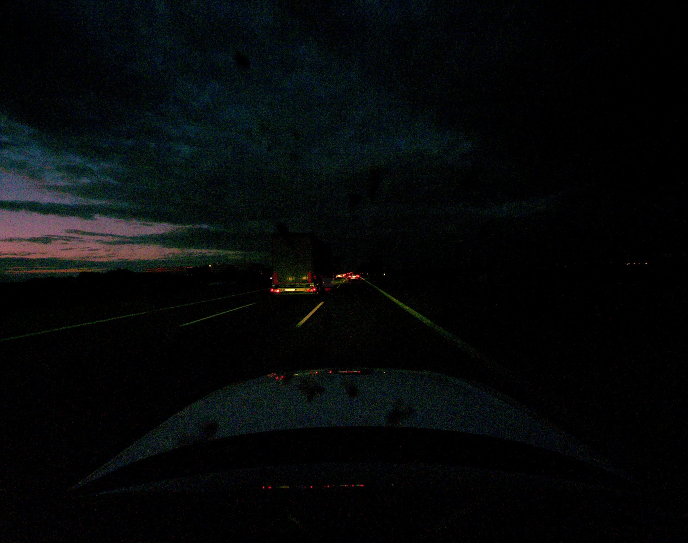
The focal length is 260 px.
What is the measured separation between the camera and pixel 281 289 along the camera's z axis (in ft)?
49.4

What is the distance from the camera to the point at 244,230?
44.7ft

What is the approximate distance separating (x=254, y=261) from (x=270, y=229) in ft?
6.27

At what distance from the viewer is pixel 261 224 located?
1377 centimetres

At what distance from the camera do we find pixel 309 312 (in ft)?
32.6

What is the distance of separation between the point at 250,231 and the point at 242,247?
95cm

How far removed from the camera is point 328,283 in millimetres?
24963

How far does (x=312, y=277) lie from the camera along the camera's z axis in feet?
48.0

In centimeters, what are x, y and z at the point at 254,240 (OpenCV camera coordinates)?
(-508, -154, 1379)

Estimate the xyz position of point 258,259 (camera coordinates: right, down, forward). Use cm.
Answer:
(-489, -54, 1392)

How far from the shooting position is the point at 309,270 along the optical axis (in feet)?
45.6

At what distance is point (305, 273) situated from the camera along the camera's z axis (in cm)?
1407

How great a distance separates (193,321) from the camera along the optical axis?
8714 millimetres

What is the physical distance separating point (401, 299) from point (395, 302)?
1341 millimetres

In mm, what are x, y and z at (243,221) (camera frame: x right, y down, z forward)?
(-5538, -2495, 13490)
